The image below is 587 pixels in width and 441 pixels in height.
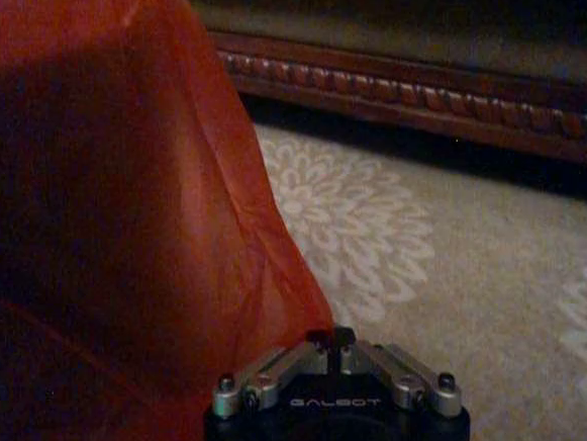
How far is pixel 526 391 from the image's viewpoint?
318mm

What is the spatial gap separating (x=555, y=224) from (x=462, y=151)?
0.735ft

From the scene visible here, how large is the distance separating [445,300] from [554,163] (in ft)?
1.529

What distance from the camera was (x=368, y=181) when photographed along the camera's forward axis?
60.9 cm

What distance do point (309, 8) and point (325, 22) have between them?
1.34 inches

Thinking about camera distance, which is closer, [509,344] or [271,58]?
[509,344]

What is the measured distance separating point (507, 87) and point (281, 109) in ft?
1.698

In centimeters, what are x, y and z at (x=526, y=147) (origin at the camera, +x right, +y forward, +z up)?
(37.0, 50.4, 8.7)

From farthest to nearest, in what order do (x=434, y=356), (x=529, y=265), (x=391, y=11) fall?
(x=391, y=11) → (x=529, y=265) → (x=434, y=356)

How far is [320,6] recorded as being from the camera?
1.877ft

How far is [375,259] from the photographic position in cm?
46.0

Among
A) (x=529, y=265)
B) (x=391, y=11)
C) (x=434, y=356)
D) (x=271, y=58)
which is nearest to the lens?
(x=434, y=356)

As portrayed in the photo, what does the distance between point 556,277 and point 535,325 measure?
9.6cm

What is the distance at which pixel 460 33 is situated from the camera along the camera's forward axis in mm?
503

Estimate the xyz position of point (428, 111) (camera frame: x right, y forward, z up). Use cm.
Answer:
(22.9, 54.7, 13.7)

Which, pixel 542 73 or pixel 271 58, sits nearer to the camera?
pixel 542 73

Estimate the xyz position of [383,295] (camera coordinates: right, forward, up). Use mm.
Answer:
(115, 412, -72)

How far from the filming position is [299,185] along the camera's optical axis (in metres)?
0.592

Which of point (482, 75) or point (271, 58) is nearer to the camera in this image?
point (482, 75)

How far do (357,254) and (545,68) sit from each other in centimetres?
35.1

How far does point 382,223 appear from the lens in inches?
20.39

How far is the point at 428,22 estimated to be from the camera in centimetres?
51.5

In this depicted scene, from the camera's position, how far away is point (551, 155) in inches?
19.37
